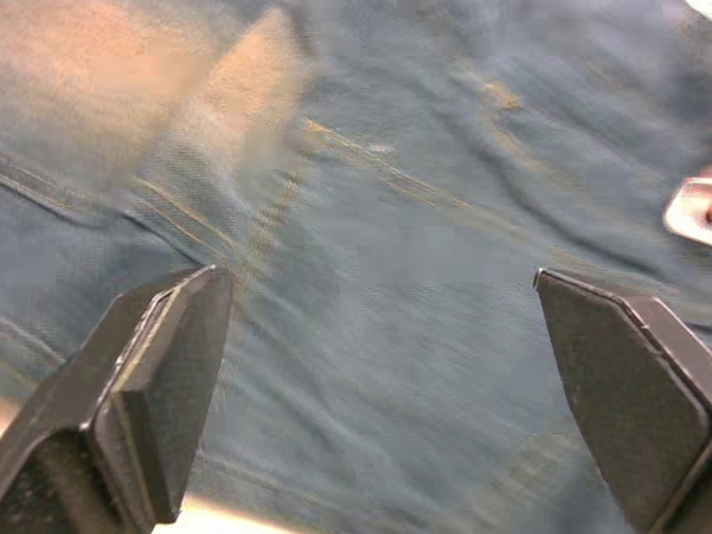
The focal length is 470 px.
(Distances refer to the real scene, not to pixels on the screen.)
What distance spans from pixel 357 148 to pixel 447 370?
146 millimetres

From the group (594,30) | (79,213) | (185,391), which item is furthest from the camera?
(594,30)

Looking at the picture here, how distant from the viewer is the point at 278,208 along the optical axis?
271 millimetres

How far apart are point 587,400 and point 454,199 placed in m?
0.22

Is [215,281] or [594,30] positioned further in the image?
[594,30]

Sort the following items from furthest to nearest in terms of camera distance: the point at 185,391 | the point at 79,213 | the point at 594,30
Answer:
the point at 594,30 → the point at 79,213 → the point at 185,391

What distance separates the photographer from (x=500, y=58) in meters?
0.34

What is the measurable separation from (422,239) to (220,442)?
15.6 centimetres

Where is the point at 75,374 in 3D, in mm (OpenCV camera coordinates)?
(-37, 14, 61)

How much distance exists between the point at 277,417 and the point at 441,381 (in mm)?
87

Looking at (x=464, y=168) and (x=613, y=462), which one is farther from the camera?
(x=464, y=168)

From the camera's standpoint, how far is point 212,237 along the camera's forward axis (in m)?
0.26

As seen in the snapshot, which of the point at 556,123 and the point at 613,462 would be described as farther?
the point at 556,123

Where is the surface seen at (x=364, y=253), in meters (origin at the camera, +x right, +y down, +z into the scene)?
(0.005, -0.008, 0.272)

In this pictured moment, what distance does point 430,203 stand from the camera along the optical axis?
0.29 m

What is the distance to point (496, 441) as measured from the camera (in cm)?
23.8

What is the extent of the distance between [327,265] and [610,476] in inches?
7.89

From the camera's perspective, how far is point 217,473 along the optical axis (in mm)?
225

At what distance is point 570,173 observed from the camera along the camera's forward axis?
307 mm

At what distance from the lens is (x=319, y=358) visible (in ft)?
0.82

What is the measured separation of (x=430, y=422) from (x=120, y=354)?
0.20 m

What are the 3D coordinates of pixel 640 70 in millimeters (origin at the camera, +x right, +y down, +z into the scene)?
(216, -149, 347)

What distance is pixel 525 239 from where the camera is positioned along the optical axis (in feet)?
0.94
